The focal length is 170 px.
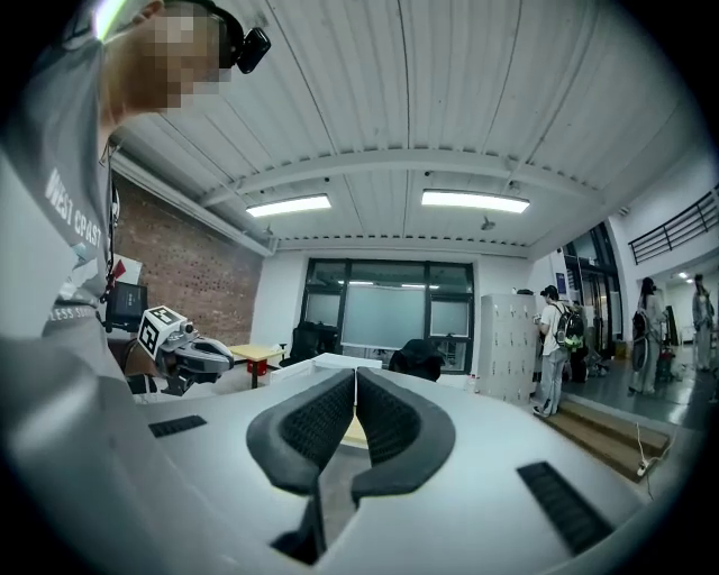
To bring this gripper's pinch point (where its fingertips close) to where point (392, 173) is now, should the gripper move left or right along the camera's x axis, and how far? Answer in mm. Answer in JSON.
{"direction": "right", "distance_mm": 384}

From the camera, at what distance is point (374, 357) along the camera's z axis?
317.0 centimetres

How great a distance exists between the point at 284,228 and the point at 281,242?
60.8cm

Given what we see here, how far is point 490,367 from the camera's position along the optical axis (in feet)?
6.619

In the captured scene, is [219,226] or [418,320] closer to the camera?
[219,226]

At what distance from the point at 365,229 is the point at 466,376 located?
3.254 metres

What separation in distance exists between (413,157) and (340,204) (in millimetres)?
1284

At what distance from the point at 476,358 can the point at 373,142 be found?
3.495 m

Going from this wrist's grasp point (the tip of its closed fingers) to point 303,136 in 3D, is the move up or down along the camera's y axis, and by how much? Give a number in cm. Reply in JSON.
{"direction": "up", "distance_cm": 146.0}

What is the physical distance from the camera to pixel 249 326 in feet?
11.126

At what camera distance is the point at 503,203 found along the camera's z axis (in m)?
1.300

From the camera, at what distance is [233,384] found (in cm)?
207.8

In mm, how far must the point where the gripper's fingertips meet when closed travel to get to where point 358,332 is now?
3314

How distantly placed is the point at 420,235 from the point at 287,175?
7.633 ft

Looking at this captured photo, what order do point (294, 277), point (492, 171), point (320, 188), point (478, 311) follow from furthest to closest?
1. point (294, 277)
2. point (478, 311)
3. point (320, 188)
4. point (492, 171)

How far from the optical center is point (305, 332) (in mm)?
2992

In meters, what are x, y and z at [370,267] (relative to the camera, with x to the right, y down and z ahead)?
(0.251, -0.381, 3.582)

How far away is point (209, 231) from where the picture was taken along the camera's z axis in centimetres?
230.3

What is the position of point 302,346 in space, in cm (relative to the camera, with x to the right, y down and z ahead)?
(-100.4, 110.0, 289.8)

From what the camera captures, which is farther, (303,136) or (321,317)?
(321,317)

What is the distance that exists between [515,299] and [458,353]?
1437 mm

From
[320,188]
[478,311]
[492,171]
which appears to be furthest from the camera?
[478,311]

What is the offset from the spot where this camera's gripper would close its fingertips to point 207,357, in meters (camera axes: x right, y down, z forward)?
(-0.244, 0.067, 0.108)

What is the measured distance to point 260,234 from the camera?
334.4 cm

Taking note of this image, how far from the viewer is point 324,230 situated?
10.238ft

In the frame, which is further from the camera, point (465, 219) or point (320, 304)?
point (320, 304)

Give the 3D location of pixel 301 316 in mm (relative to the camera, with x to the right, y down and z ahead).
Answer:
(-1213, 652, 3506)
